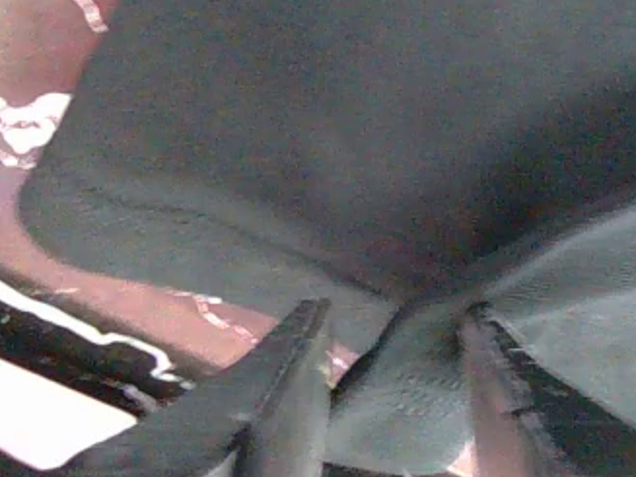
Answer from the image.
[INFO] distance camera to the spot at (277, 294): 18.6 centimeters
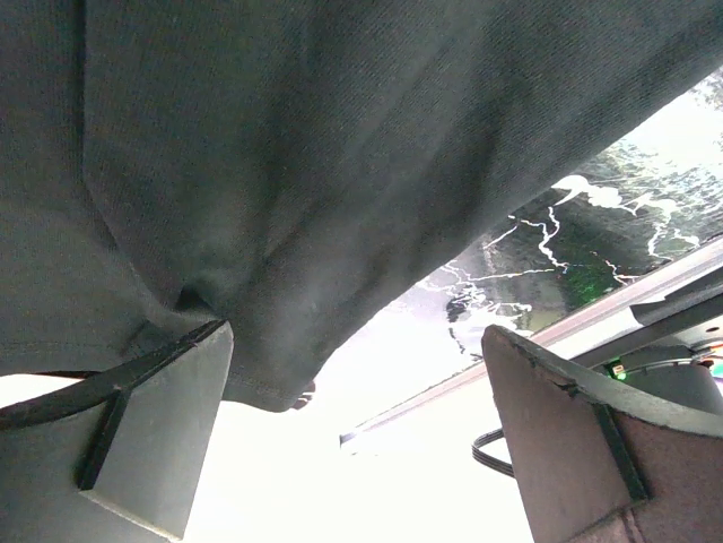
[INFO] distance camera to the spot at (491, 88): 10.8 centimeters
